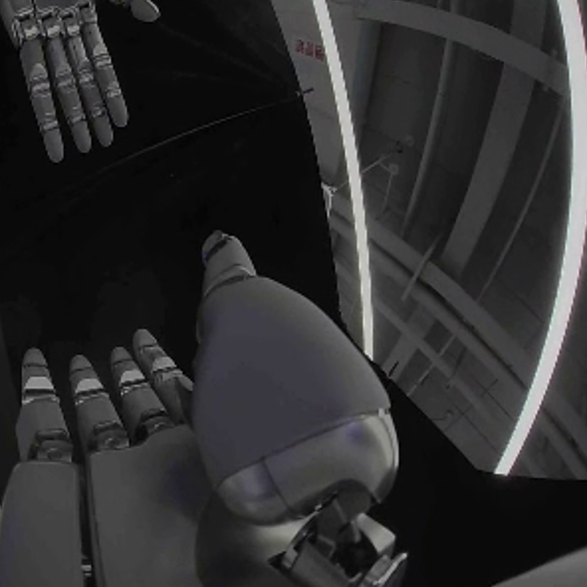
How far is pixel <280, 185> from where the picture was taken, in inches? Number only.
38.5
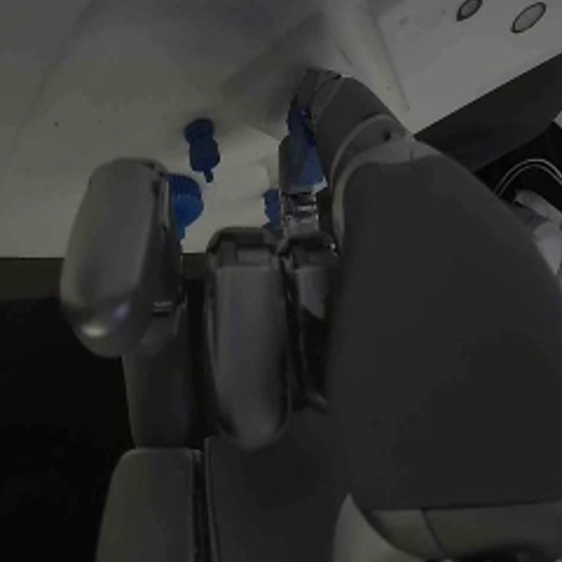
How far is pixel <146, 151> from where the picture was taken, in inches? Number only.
5.4
